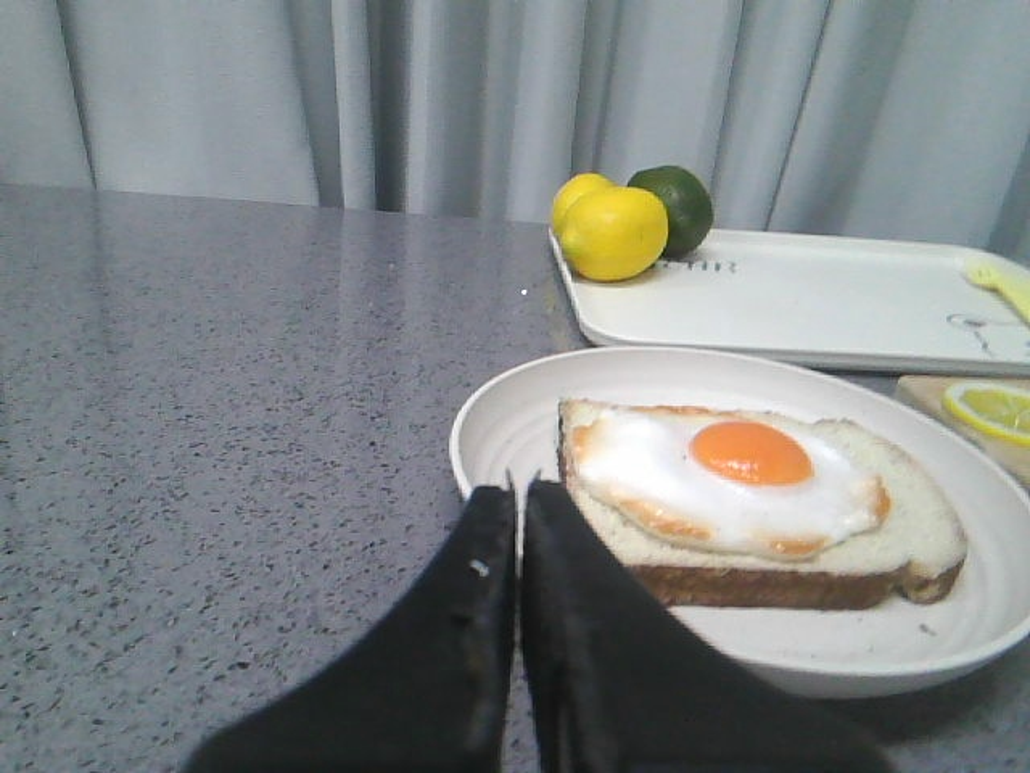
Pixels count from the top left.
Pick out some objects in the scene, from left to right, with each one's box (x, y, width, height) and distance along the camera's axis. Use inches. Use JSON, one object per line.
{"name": "white plate", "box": [449, 346, 581, 351], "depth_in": 12.4}
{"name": "white tray", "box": [550, 229, 480, 146], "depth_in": 21.3}
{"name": "yellow lemon", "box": [550, 172, 65, 63], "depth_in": 23.2}
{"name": "bread slice", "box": [558, 399, 409, 210], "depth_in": 9.8}
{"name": "yellow lemon", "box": [558, 185, 110, 97], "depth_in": 20.1}
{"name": "fried egg", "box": [571, 407, 319, 153], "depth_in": 10.3}
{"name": "wooden cutting board", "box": [895, 375, 135, 111], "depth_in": 14.7}
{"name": "lemon slice", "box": [941, 382, 89, 64], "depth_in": 13.8}

